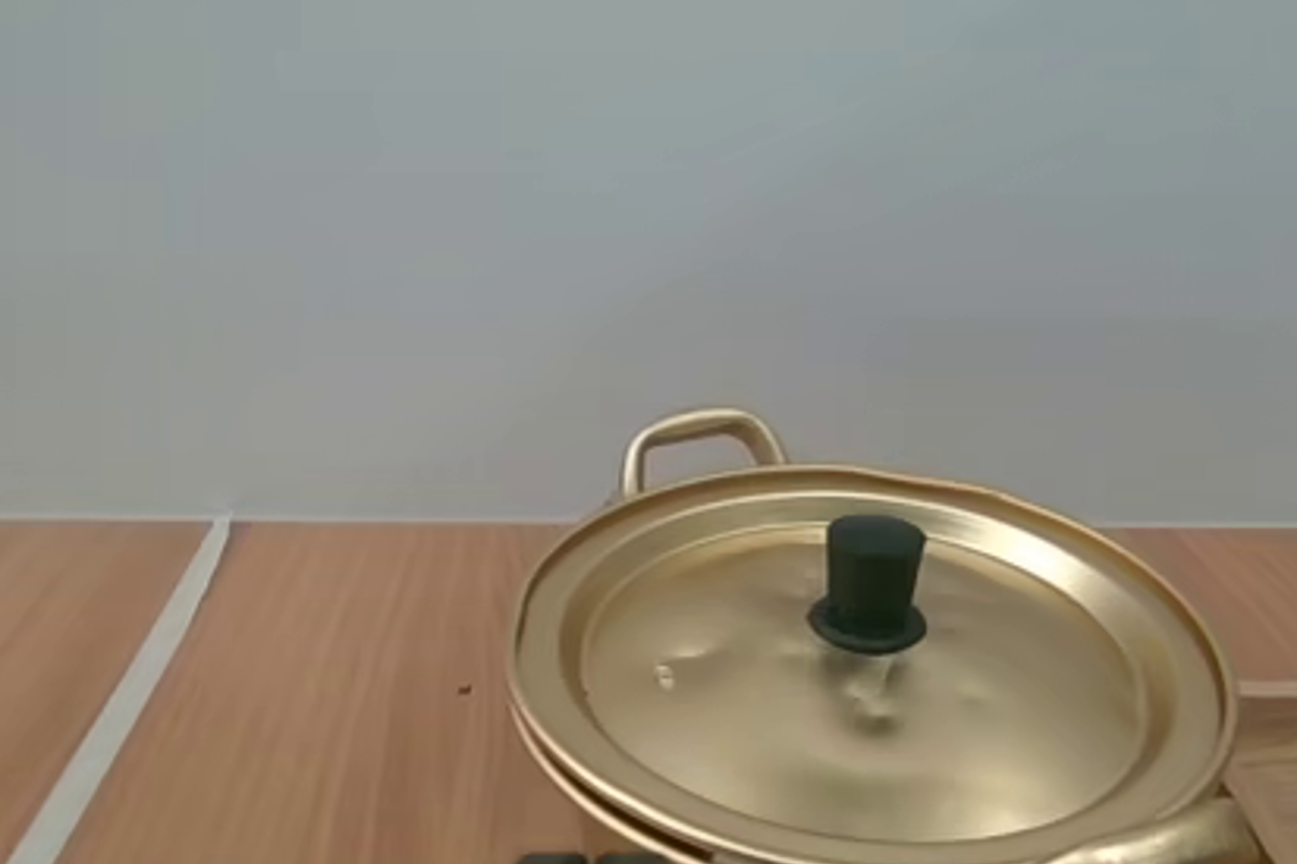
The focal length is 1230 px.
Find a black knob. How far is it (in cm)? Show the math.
Location: (868, 617)
Edges: (868, 516), (868, 655)
Apparent span = 655 - 516 = 139 px
Actual span: about 3.2 cm
Depth = focal length * actual span / apparent span = 1230 * 3.2 / 139 = 28.3 cm
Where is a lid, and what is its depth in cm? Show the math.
Location: (833, 673)
Edges: (534, 573), (1211, 784)
Apparent span = sqrt((1211 - 534)^2 + (784 - 573)^2) = 709 px
Actual span: about 16.6 cm
Depth = focal length * actual span / apparent span = 1230 * 16.6 / 709 = 28.8 cm
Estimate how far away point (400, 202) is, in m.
0.426
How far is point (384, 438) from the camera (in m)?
0.472
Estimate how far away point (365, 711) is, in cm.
38.1
